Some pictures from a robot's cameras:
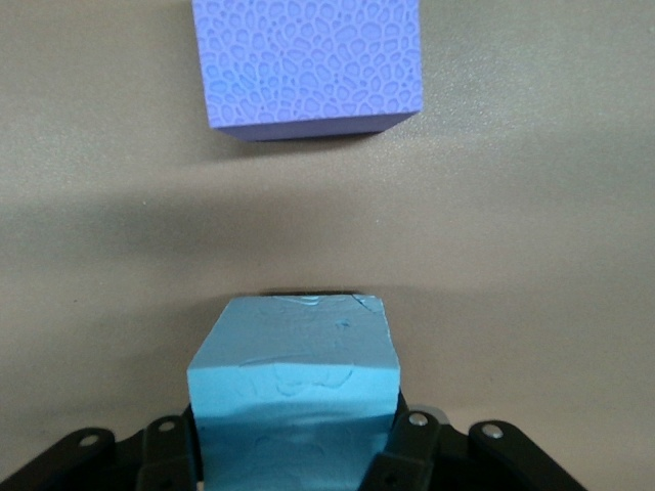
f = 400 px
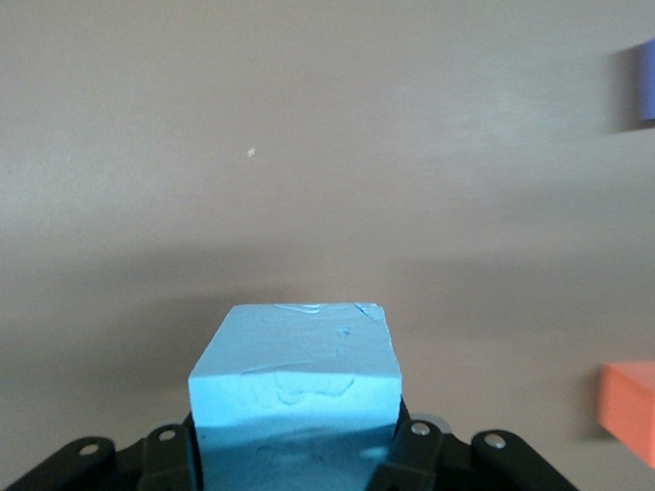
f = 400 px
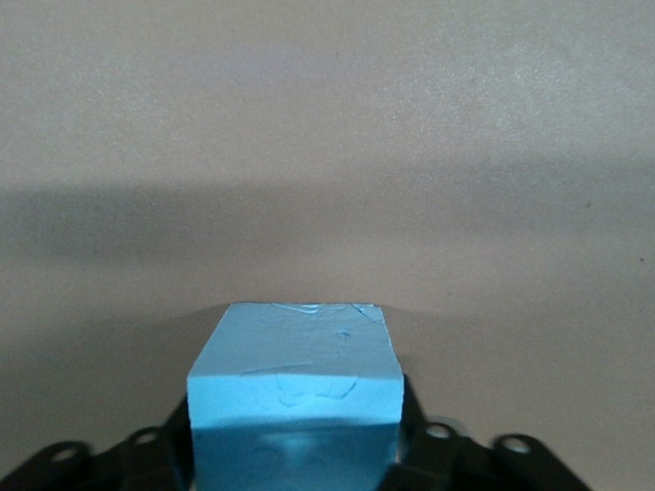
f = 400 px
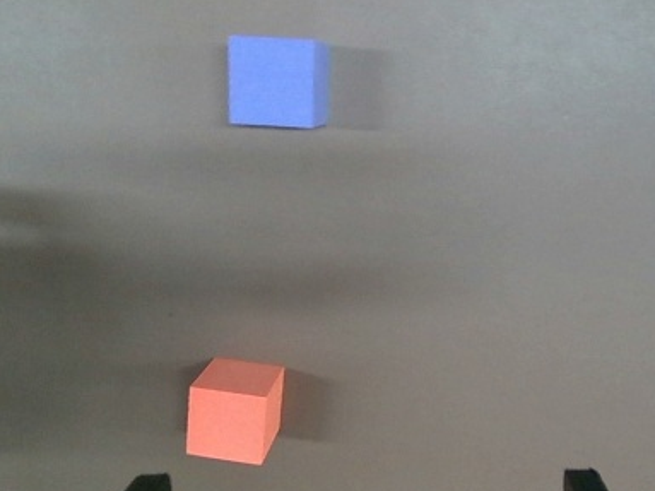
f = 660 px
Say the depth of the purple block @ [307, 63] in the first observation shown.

Somewhere near 9.7 centimeters.

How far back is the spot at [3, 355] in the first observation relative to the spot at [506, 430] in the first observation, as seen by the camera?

By about 6.5 centimeters.

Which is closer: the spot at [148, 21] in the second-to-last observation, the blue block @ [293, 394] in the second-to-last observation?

Looks like the blue block @ [293, 394] in the second-to-last observation.

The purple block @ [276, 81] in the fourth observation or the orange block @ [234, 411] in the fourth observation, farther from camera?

I think the orange block.

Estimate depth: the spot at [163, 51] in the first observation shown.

Maybe 15.3 centimeters.

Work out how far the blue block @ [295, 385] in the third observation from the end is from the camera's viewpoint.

It's 11.2 centimeters away.

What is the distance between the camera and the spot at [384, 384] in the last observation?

56.7 centimeters.

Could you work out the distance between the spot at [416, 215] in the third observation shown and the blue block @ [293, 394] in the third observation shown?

Estimated: 8.4 centimeters.

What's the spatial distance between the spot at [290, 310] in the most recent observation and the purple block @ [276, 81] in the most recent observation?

Estimated: 19.8 centimeters.

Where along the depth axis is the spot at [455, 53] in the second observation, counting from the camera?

Around 30.9 centimeters.

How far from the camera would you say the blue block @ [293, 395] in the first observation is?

The blue block @ [293, 395] in the first observation sits about 11.2 centimeters away.

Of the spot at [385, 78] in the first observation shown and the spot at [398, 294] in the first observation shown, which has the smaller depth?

The spot at [385, 78] in the first observation shown is the nearer one.

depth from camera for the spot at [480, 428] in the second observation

Roughly 35.2 centimeters.

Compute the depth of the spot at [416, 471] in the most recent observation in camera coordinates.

The camera is 58.2 centimeters from the spot at [416, 471] in the most recent observation.

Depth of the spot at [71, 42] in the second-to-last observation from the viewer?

Roughly 14.0 centimeters from the viewpoint.

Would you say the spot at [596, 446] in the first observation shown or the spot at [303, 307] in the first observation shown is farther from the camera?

I'd go with the spot at [596, 446] in the first observation shown.

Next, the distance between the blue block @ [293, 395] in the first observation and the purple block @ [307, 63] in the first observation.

Around 8.9 centimeters.

